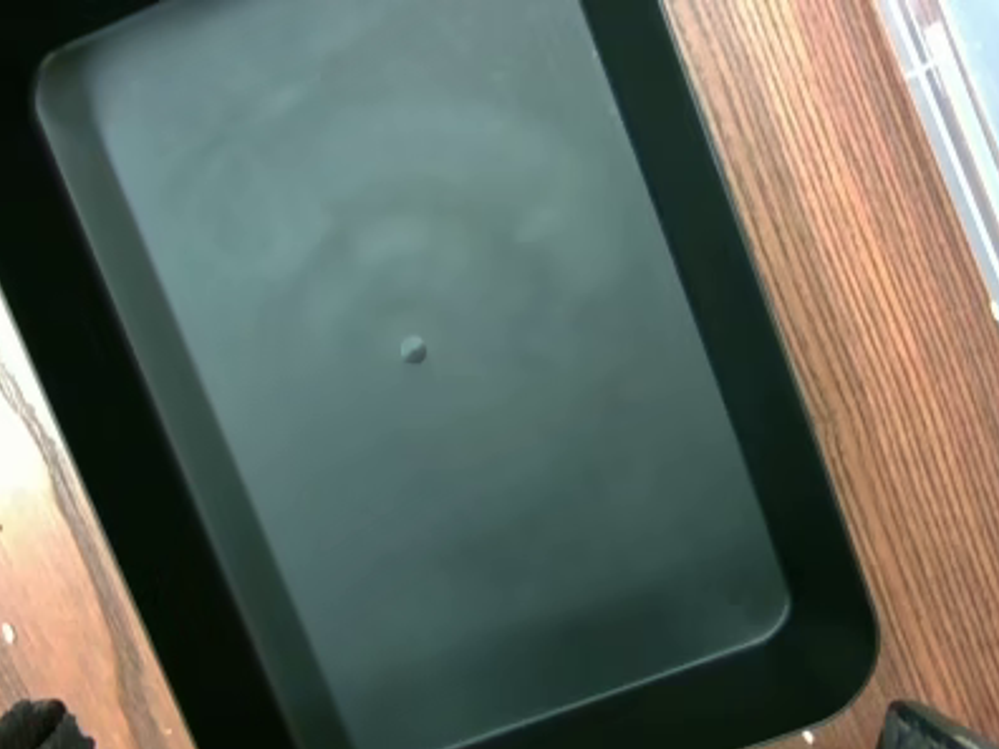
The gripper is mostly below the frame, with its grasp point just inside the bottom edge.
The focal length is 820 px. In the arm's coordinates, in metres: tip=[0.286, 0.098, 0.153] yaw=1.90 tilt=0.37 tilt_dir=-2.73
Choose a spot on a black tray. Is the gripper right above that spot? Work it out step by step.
Black tray: at (372, 278)
Going straight down, the gripper lands at: (495, 519)
Gap right in the picture: about -0.039 m
Gap up in the picture: about 0.074 m
Picture right, in the arm's axes = (cos(yaw), sin(yaw)) = (cos(1.90), sin(1.90)) = (-0.323, 0.946)
Picture up, in the arm's axes = (-sin(yaw), cos(yaw)) = (-0.946, -0.323)
Move = gap right * picture right + gap up * picture up = -0.039 * (-0.323, 0.946) + 0.074 * (-0.946, -0.323) = (-0.057, -0.061) m
Goal = tip + move = (0.286, 0.098) + (-0.057, -0.061) = (0.229, 0.037) m
Distance to move = sqrt((-0.057)^2 + (-0.061)^2) = 0.083 m
Lined up (within 0.02 m)? 0.083 >= 0.02, so no
